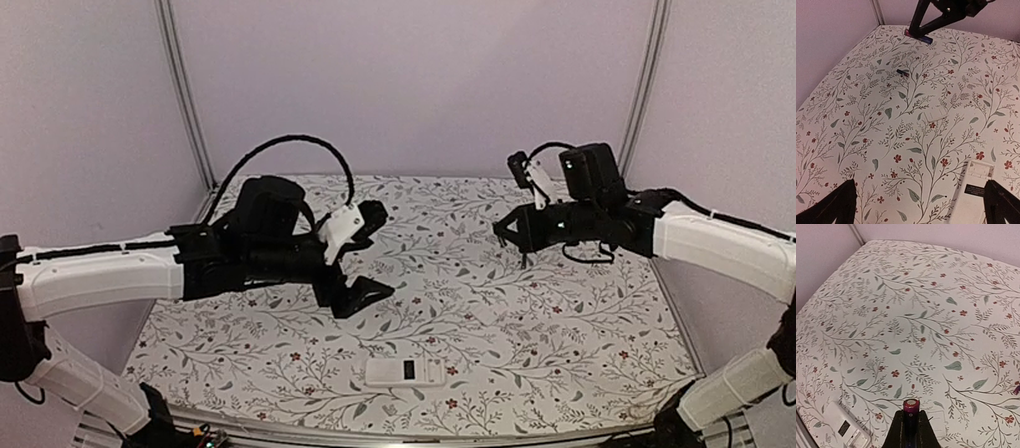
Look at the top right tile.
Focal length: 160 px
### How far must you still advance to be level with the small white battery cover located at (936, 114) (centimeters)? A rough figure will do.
26 cm

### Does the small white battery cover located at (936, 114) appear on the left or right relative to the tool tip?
Right

